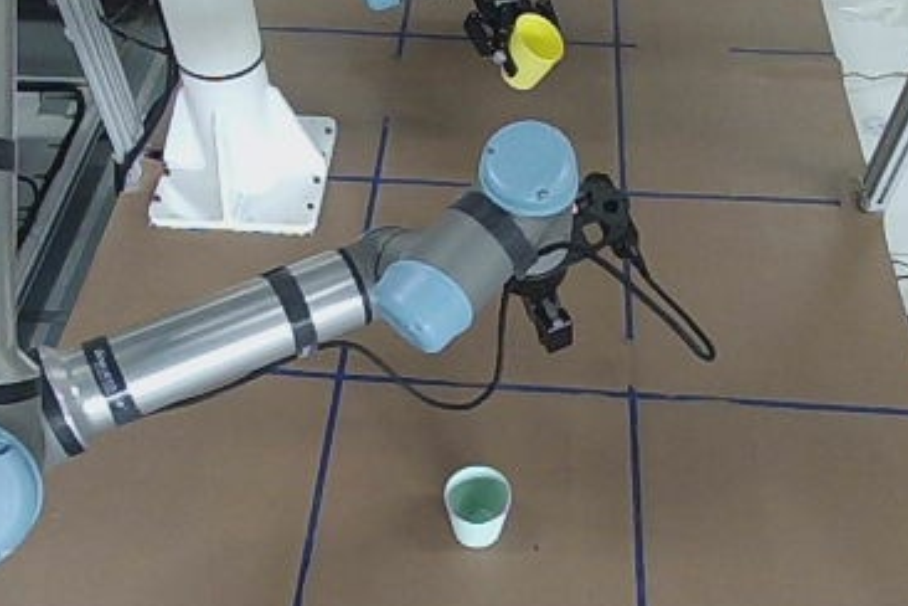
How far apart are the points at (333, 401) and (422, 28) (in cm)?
86.2
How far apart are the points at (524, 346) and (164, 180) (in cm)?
64.9
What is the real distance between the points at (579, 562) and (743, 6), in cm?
125.2
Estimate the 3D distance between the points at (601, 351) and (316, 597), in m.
0.518
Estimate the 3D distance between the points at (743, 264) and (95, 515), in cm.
97.4
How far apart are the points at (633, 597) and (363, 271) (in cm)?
51.4
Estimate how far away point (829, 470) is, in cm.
116.7
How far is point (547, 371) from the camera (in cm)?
125.7
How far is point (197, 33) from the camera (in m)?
1.218
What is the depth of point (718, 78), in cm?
163.6
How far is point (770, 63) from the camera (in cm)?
165.6
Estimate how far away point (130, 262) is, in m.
1.370
